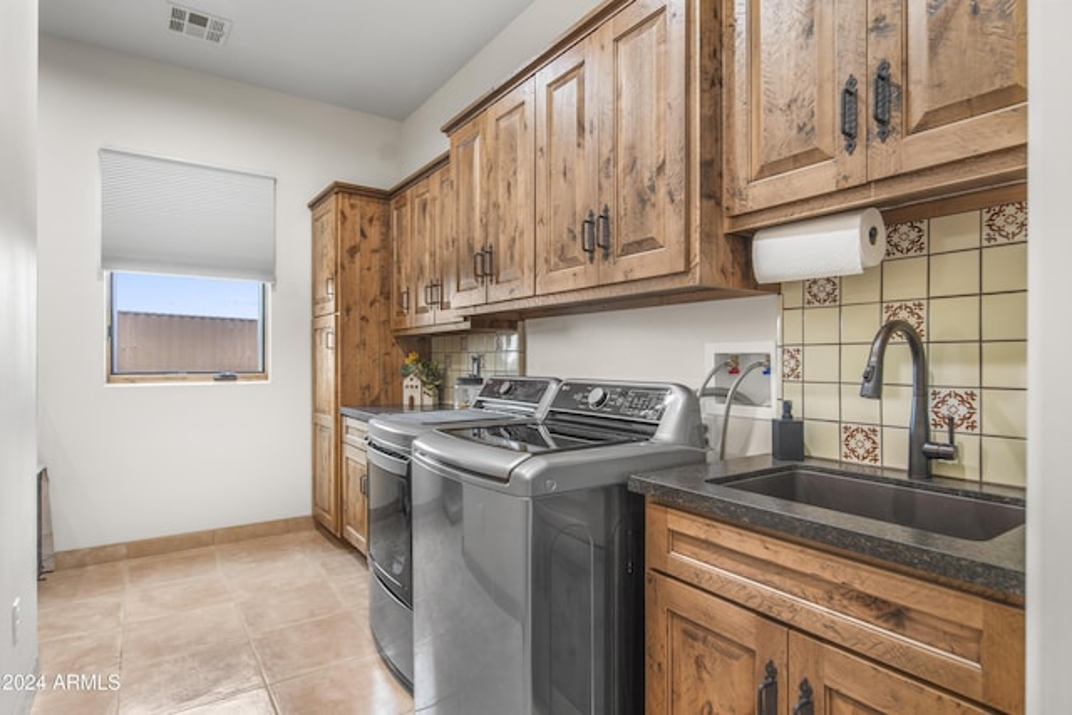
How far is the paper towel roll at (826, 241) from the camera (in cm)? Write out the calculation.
Edges: (751, 261), (886, 236)
Physical size ≈ 32.5 cm
Apparent size = sqrt((886 - 751)^2 + (261 - 236)^2) = 137 px
Focal length ≈ 580 px
Depth = focal length * physical size / apparent size = 580 * 32.5 / 137 = 137.6 cm
